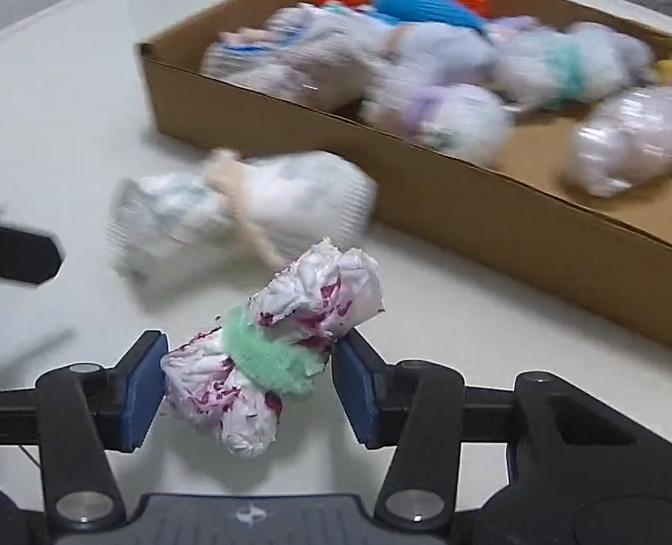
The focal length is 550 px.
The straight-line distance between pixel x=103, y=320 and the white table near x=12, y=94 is 23.3 centimeters.
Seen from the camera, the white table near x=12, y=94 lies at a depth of 32.7 centimeters.
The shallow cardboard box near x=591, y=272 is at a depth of 19.3 centimeters.
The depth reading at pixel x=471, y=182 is 20.0 centimeters.
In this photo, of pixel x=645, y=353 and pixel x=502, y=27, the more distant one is pixel x=502, y=27.
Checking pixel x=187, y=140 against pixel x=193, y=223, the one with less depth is pixel x=193, y=223.
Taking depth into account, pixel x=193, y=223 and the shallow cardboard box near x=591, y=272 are 14.8 centimeters apart.
